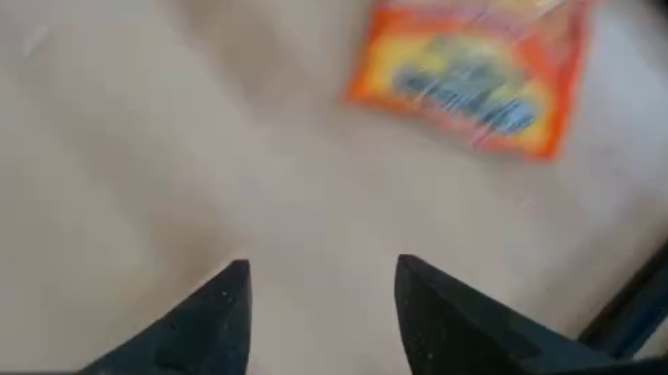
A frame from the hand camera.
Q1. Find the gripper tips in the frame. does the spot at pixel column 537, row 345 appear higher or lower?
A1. The spot at pixel column 537, row 345 is lower in the frame.

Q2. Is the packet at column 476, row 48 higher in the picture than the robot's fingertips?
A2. Yes.

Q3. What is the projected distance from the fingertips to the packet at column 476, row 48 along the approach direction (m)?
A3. Looks like 0.179 meters.

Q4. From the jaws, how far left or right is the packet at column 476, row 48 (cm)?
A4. Just about 10.2 centimeters to the right.

